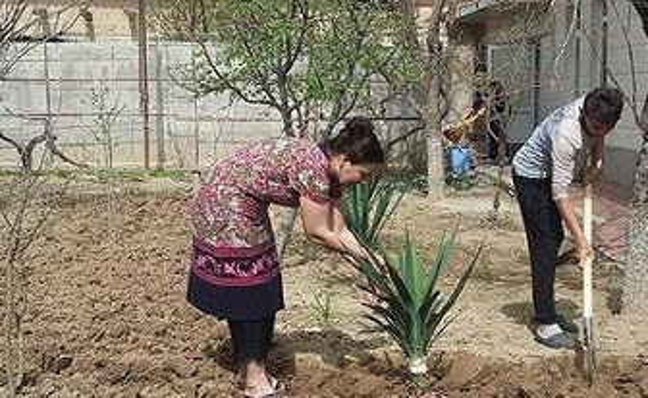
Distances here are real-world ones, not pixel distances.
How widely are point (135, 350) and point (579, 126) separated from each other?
2409 mm

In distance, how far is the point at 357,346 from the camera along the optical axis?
498cm

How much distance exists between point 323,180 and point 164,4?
14078 mm

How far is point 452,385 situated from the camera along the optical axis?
14.0 feet

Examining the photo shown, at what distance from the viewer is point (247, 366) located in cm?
420

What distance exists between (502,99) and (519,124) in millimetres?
6161

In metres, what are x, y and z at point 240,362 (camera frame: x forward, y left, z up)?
(4.25, 0.36, -0.69)

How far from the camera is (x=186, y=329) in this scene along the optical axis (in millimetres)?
5211

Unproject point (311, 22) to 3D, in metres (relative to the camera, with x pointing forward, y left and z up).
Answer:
(7.51, 0.09, 1.33)

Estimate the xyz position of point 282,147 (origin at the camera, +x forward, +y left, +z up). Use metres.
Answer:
(4.05, 0.17, 0.21)

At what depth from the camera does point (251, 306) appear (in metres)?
4.09

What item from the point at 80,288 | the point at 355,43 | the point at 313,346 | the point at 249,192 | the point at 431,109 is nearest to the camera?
the point at 249,192

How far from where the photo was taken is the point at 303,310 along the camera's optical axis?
5.79 metres

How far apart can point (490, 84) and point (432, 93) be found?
3.63 feet

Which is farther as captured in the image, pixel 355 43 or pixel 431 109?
pixel 431 109

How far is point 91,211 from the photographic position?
10.1 m

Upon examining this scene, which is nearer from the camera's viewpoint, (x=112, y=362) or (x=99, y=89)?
(x=112, y=362)

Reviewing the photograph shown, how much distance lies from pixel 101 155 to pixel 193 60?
263 cm

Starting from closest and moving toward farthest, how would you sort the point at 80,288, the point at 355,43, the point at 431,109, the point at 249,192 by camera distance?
the point at 249,192 < the point at 80,288 < the point at 355,43 < the point at 431,109

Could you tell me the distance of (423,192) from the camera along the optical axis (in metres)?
12.4

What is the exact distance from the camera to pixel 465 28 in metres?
20.4

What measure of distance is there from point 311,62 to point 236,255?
146 inches

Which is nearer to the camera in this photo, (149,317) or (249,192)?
(249,192)
